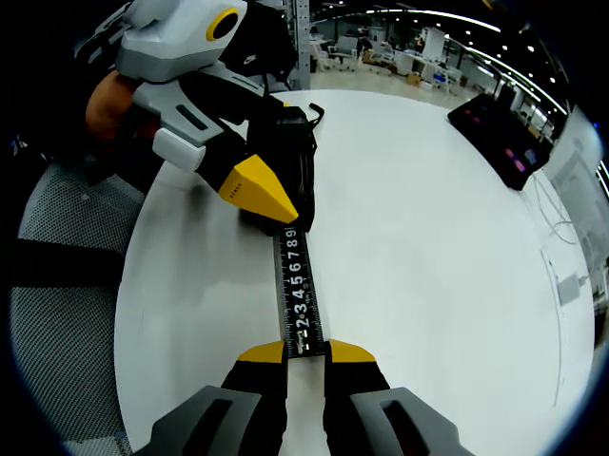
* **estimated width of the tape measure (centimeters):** 2.4
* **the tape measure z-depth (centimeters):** 11.5
